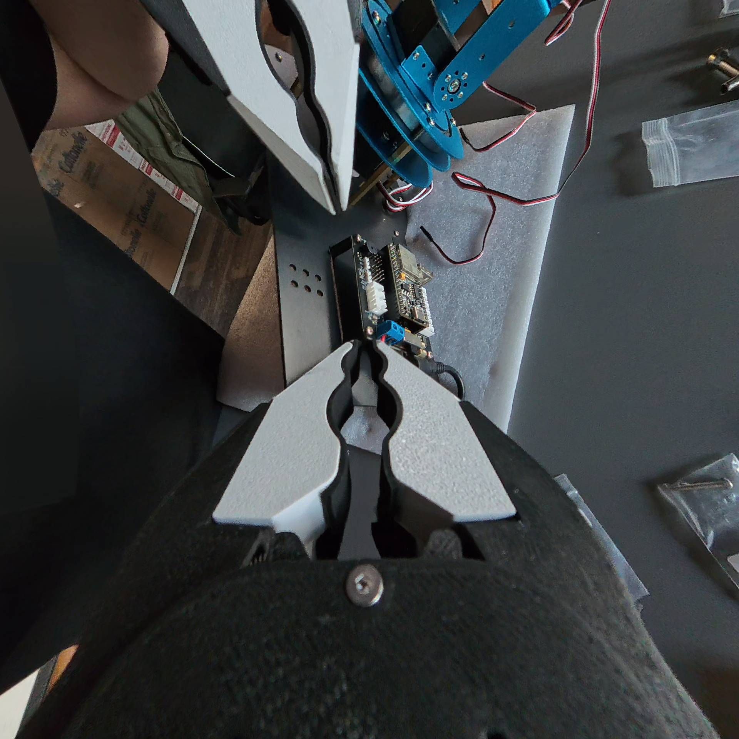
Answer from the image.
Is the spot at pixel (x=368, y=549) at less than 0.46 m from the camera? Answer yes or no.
yes
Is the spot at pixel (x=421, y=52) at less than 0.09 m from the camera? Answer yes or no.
no
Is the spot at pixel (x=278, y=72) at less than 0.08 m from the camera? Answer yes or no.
no
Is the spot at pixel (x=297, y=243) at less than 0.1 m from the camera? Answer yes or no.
no
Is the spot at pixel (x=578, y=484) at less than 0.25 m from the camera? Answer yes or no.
yes
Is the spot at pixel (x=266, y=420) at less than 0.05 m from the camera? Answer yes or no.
no
